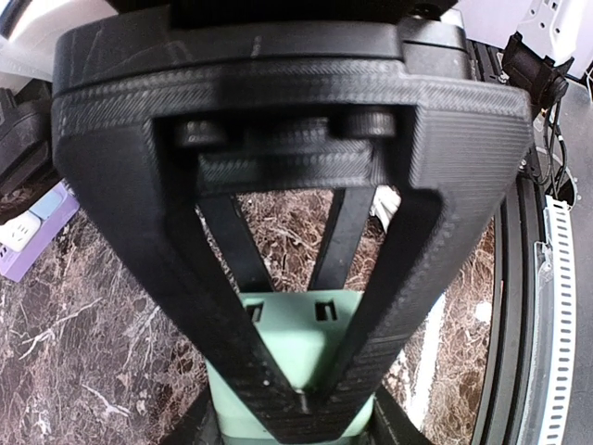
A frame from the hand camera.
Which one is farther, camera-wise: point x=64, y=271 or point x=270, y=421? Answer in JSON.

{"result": "point x=64, y=271"}

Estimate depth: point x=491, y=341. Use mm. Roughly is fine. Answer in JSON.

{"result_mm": 264}

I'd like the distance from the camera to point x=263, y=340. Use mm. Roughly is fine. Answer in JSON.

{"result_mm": 63}

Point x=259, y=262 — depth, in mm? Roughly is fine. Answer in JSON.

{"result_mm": 101}

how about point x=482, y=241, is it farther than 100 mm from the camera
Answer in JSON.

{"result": true}

